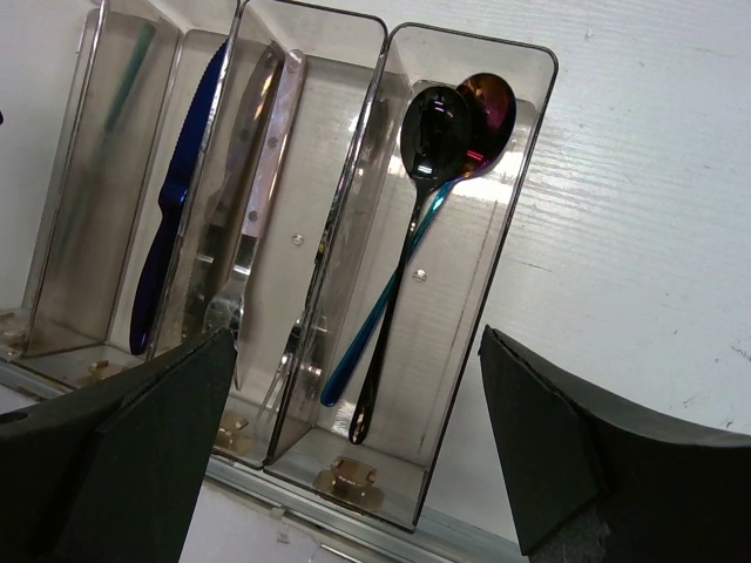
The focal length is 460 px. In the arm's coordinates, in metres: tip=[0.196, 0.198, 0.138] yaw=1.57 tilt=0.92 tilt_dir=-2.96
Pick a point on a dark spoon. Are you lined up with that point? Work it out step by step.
Dark spoon: pixel (434, 140)
Spot straight below the gripper: (415, 318)
Offset right in the picture ≈ 0.014 m
Offset up in the picture ≈ 0.096 m
Picture right, in the arm's axes = (cos(yaw), sin(yaw)) = (cos(1.57), sin(1.57)) = (0.001, 1.000)
Picture up, in the arm's axes = (-sin(yaw), cos(yaw)) = (-1.000, 0.001)
Move = offset right · picture right + offset up · picture up = 0.014 · (0.001, 1.000) + 0.096 · (-1.000, 0.001) = (-0.096, 0.014) m
Goal = tip + move = (0.196, 0.198) + (-0.096, 0.014) = (0.100, 0.212) m
Distance to move = √((-0.096)² + 0.014²) = 0.097 m
Lined up (within 0.02 m)? 0.097 ≥ 0.02, so no
